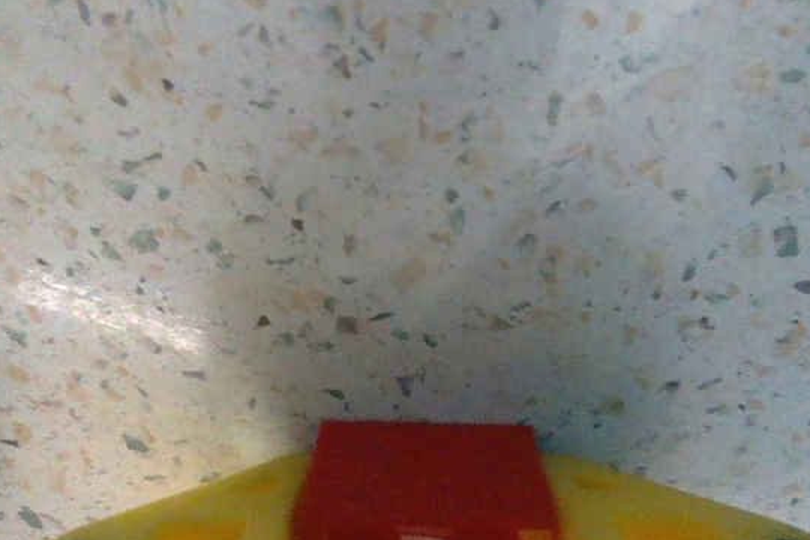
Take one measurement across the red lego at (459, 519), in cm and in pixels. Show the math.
Real size: about 3.2 cm
Opposite edges: (294, 519), (557, 519)
Size in the image = 557 - 294 = 263 px
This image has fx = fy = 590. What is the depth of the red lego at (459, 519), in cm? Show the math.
Distance from the camera = focal length * real size / size in the image = 590 * 3.2 / 263 = 7.2 cm
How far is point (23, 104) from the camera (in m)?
0.070
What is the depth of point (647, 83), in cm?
6.8
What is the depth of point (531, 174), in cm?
7.2
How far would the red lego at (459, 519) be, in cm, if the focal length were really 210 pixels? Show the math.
Distance from the camera = focal length * real size / size in the image = 210 * 3.2 / 263 = 2.6 cm
